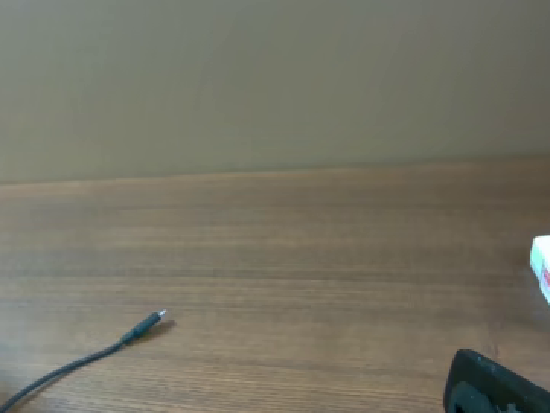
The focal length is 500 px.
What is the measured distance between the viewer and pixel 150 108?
0.615 m

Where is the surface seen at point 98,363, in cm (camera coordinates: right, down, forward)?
(-13.1, 11.6, 35.5)

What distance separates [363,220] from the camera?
507 millimetres

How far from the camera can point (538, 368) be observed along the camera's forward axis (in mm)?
329

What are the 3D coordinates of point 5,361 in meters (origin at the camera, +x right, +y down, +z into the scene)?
(-0.209, 0.121, 0.362)

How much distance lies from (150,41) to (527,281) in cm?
45.7

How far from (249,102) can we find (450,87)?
22.6 cm

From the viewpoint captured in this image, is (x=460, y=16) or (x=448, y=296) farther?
(x=460, y=16)

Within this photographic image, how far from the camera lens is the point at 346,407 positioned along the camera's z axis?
0.310 metres

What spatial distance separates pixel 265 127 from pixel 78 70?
250 millimetres

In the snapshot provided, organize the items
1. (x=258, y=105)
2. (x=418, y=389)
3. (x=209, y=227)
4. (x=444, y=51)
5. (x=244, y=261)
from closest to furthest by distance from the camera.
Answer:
1. (x=418, y=389)
2. (x=244, y=261)
3. (x=209, y=227)
4. (x=444, y=51)
5. (x=258, y=105)

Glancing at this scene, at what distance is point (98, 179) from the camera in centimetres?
67.1

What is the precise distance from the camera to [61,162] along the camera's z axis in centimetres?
66.5

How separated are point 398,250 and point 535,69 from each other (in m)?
0.267

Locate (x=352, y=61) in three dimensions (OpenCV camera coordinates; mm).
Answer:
(85, -163, 567)

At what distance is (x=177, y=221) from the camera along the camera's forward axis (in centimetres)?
54.0

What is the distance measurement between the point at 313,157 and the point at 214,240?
19.4cm

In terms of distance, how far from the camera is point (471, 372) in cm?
9.3

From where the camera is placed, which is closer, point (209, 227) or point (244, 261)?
point (244, 261)

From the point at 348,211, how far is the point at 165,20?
0.302 m

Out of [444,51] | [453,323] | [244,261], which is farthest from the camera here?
[444,51]

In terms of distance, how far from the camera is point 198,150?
0.636 m
